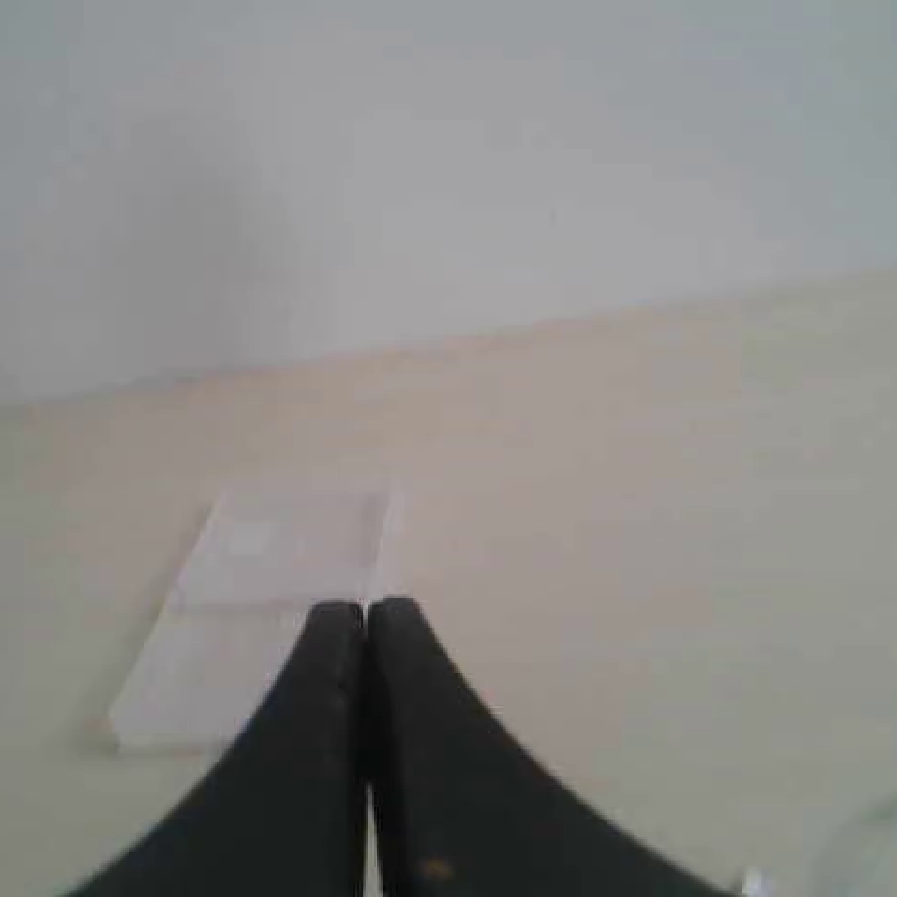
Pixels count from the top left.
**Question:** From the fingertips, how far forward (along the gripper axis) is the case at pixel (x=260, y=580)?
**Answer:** Approximately 326 mm

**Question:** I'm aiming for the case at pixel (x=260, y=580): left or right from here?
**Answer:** Left

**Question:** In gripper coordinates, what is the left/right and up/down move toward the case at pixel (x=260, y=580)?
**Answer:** Left: 46 mm / down: 180 mm

